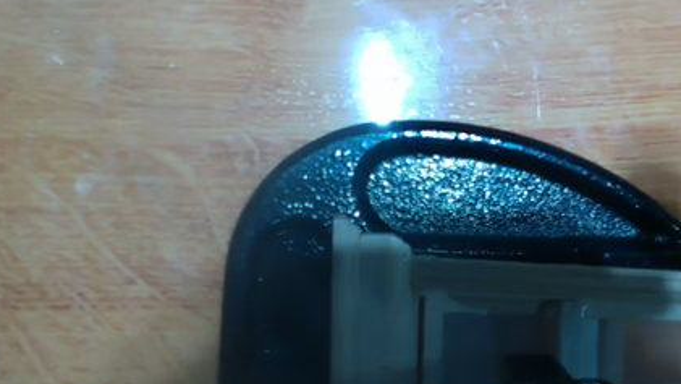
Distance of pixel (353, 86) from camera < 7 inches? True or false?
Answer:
false
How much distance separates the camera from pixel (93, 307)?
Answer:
23.4 centimetres
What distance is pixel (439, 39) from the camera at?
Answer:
22.9 centimetres
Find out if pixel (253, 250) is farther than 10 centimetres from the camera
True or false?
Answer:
true
